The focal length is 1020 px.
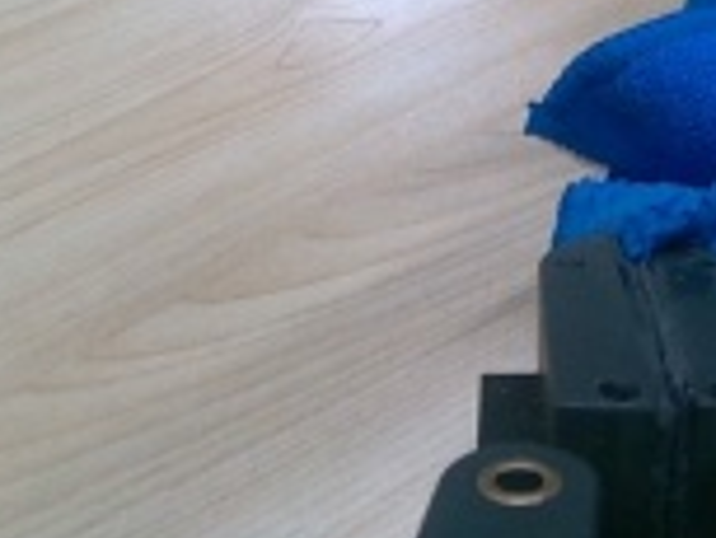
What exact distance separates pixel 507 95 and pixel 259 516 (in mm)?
124

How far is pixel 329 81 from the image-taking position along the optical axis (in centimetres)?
26.4

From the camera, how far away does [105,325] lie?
22.4 centimetres

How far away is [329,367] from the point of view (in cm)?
21.4

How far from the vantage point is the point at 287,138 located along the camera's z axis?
253 mm

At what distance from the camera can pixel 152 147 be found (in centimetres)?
25.3

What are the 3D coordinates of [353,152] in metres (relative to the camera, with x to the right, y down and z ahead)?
(0.000, -0.028, 0.249)

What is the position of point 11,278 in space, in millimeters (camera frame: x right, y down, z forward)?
(-73, 2, 232)

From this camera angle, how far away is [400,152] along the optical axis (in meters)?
0.249

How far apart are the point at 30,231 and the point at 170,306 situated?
0.129 feet

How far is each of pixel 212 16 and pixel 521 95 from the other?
0.087m

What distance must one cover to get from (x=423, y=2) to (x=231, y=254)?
9.7 centimetres

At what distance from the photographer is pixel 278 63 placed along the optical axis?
0.268 metres

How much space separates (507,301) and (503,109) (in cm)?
5.8

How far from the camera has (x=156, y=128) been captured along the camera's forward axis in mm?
256

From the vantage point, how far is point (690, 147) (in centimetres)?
18.1

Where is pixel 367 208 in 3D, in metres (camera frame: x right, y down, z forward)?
(0.003, -0.014, 0.239)

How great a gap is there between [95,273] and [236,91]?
0.062 metres
